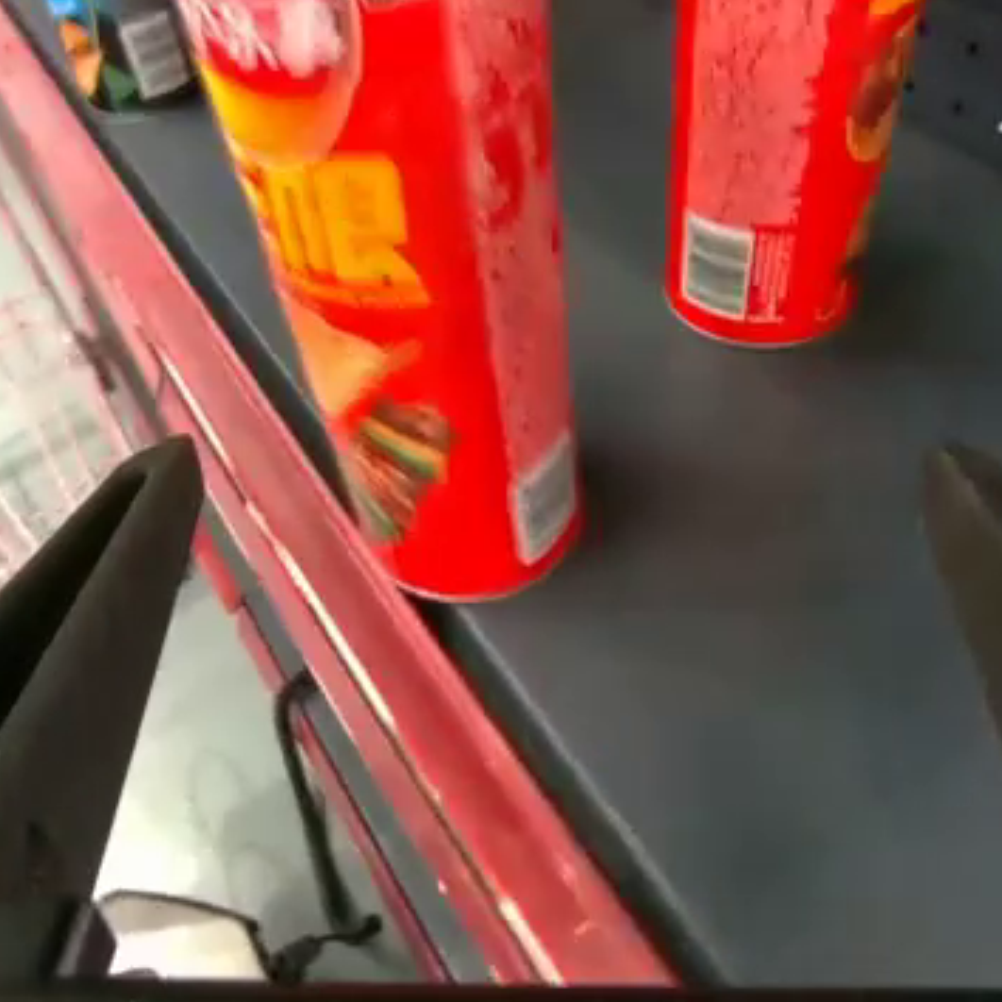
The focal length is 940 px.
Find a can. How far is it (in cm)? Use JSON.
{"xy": [796, 58], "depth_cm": 24.5}
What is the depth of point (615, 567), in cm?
26.2
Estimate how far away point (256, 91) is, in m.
0.151
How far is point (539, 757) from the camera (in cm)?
23.0
